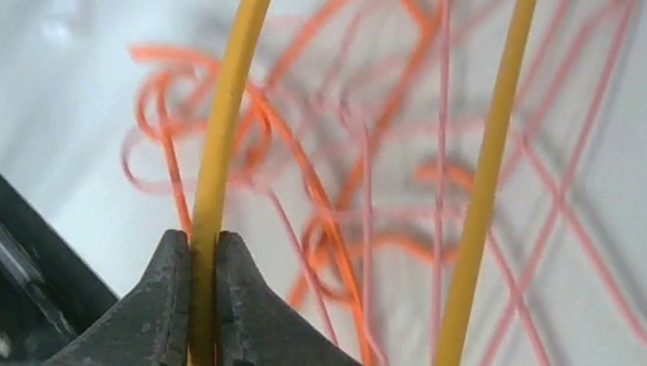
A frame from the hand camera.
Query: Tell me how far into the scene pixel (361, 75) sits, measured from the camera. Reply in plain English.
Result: 453 mm or so.
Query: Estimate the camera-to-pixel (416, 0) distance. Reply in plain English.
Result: Maybe 456 mm.
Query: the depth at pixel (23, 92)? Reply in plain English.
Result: Close to 554 mm.
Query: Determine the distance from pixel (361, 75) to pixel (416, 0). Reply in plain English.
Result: My estimate is 63 mm.
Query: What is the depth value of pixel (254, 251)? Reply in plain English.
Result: 437 mm, roughly.
